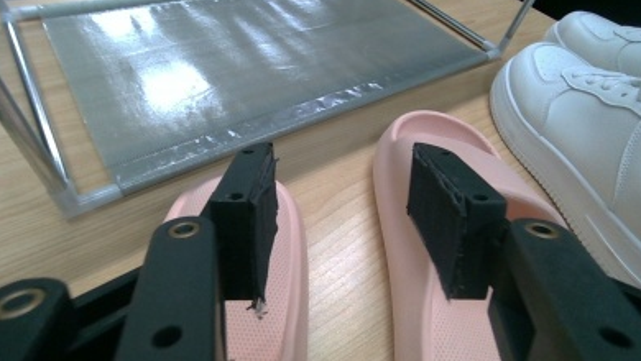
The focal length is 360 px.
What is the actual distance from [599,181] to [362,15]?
0.330 m

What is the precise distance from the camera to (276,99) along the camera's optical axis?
0.327 meters

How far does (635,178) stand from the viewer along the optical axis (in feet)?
0.773

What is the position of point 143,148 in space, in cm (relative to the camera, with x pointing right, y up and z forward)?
(-13.3, 2.4, 26.7)

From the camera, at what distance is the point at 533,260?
0.208 ft

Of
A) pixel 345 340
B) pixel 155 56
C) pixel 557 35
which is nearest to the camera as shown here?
pixel 345 340

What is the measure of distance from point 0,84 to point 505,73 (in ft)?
1.306

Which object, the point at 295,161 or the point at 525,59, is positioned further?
the point at 525,59

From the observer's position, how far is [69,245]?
214 millimetres

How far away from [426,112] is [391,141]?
44 millimetres

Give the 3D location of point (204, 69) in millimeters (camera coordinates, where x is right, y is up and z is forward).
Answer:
(-110, 106, 338)

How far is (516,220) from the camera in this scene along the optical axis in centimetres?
7.5

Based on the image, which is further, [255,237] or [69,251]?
[69,251]

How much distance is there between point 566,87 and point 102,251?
1.224ft

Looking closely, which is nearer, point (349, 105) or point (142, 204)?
point (142, 204)

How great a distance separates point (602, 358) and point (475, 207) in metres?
0.036

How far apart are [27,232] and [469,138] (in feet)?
1.021

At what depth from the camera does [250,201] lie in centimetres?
8.0

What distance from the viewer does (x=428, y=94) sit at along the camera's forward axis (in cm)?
37.3

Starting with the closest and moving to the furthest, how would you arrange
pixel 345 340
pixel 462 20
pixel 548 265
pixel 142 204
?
1. pixel 548 265
2. pixel 345 340
3. pixel 142 204
4. pixel 462 20

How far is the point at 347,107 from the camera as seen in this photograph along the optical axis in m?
0.331

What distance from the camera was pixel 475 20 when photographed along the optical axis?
0.511m

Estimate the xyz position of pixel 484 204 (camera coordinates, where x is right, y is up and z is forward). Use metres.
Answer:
(0.035, -0.005, 0.077)
